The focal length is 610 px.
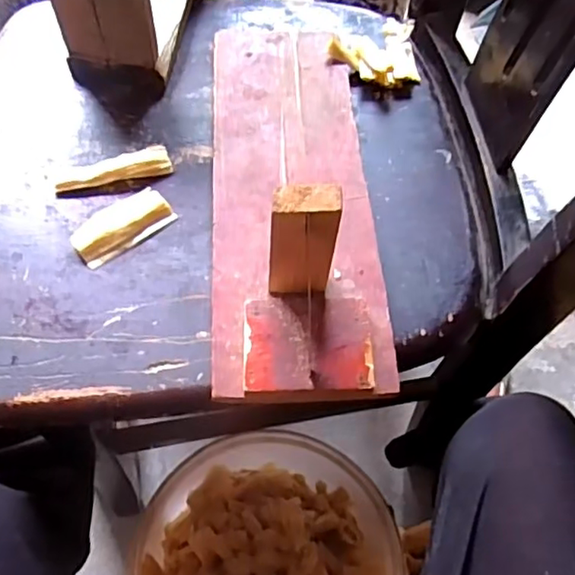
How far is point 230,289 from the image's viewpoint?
0.418 meters

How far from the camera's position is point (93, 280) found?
434 millimetres

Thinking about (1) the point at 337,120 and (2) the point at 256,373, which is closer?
(2) the point at 256,373

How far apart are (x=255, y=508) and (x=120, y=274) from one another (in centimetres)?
30.3

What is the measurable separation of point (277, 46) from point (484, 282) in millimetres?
278

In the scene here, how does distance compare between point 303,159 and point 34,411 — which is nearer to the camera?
point 34,411

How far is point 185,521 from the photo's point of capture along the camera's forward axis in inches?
23.78

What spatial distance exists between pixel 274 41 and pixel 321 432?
48.5cm

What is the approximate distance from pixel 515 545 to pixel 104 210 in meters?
0.353

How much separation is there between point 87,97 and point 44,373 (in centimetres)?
25.7

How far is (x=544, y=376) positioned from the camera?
856mm

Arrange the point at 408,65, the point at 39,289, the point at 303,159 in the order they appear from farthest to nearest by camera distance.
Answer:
the point at 408,65, the point at 303,159, the point at 39,289

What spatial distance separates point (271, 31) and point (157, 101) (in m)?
0.127

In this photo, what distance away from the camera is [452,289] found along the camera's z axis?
439 mm

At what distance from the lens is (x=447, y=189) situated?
1.602ft

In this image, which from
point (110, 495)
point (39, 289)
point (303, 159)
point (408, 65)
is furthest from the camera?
point (110, 495)

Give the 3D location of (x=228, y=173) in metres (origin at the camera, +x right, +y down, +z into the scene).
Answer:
(-0.045, -0.087, 0.469)

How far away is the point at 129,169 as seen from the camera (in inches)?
18.84

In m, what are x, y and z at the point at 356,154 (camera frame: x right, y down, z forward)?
(0.054, -0.105, 0.480)

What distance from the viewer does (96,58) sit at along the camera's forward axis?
1.716 feet

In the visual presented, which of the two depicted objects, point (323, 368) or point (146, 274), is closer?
point (323, 368)

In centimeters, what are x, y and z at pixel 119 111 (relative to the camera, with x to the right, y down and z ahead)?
(-14.4, -15.0, 51.9)

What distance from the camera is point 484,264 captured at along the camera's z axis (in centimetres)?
46.0
